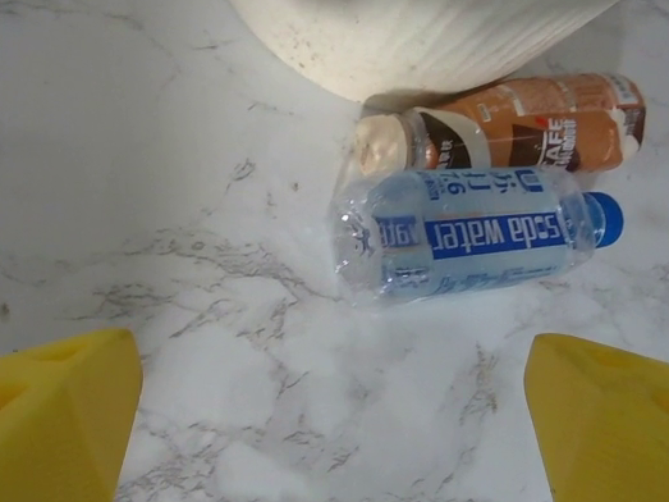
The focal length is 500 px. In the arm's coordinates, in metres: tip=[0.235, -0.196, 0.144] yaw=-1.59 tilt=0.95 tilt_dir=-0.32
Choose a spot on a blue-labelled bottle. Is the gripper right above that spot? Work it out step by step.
Blue-labelled bottle: at (434, 232)
Spot straight below the gripper: (210, 378)
Gap right in the image ≈ 0.076 m
Gap up in the image ≈ 0.058 m
Image right, in the arm's axes = (cos(yaw), sin(yaw)) = (cos(-1.59), sin(-1.59)) = (-0.019, -1.000)
Image up, in the arm's axes = (-sin(yaw), cos(yaw)) = (1.000, -0.019)
Move = gap right × image right + gap up × image up = 0.076 × (-0.019, -1.000) + 0.058 × (1.000, -0.019) = (0.057, -0.077) m
Goal = tip + move = (0.235, -0.196) + (0.057, -0.077) = (0.292, -0.273) m
Distance to move = √(0.057² + (-0.077)²) = 0.096 m
Lined up (within 0.02 m)? 0.096 ≥ 0.02, so no
